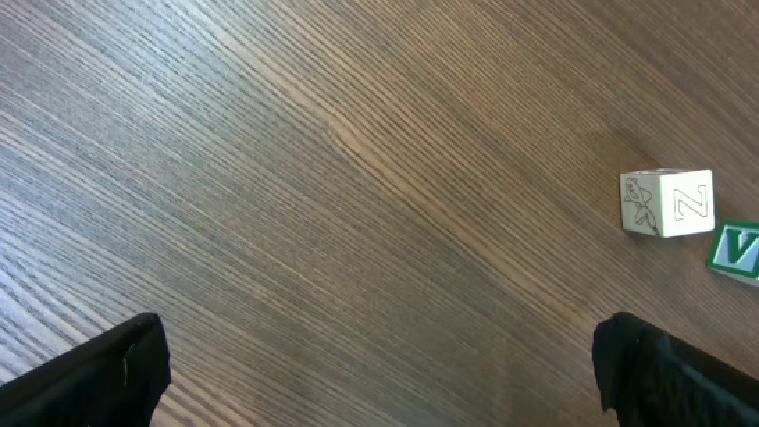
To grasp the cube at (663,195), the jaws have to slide right.
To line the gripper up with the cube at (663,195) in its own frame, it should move 13.0 cm right and 2.9 cm down.
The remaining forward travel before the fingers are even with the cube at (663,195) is 11.6 cm.
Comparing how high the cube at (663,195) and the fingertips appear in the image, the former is higher.
